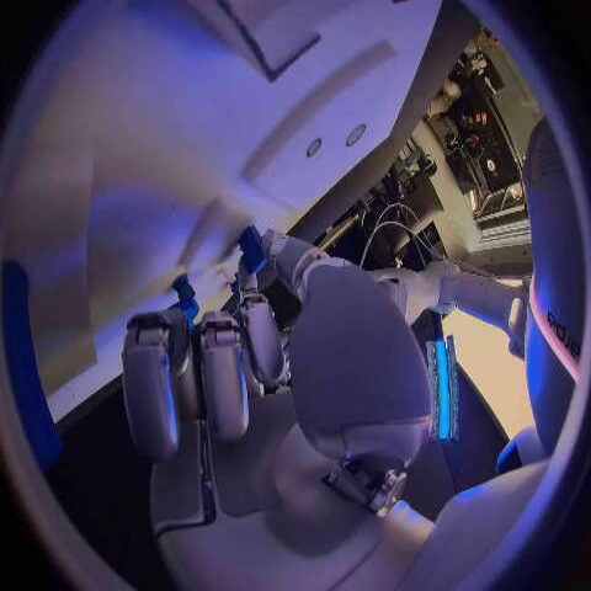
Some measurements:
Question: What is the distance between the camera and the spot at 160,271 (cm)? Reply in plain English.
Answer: Seen from the camera, the spot at 160,271 lies at a depth of 8.8 cm.

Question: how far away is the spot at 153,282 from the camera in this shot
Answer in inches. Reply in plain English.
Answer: In camera coordinates, the spot at 153,282 has a depth of 3.5 in.

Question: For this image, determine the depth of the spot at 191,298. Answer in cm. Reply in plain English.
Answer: The spot at 191,298 sits 11.9 cm from the camera.

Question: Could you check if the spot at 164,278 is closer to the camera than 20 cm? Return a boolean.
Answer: True

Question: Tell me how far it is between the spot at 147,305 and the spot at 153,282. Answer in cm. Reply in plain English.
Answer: Measured in 3D, the distance from the spot at 147,305 to the spot at 153,282 is 2.6 cm.

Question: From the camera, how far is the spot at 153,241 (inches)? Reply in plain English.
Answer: From the viewpoint of this photo, the spot at 153,241 is 2.6 in away.

